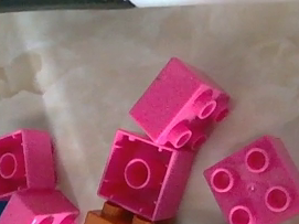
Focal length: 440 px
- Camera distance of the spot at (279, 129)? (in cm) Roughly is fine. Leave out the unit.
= 18
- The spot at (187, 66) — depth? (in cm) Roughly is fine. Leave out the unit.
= 18
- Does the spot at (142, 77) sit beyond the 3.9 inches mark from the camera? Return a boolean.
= True
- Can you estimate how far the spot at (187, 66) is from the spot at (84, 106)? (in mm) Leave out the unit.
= 81
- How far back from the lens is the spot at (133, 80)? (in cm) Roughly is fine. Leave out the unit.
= 22
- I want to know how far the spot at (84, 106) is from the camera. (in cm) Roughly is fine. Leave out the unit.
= 24
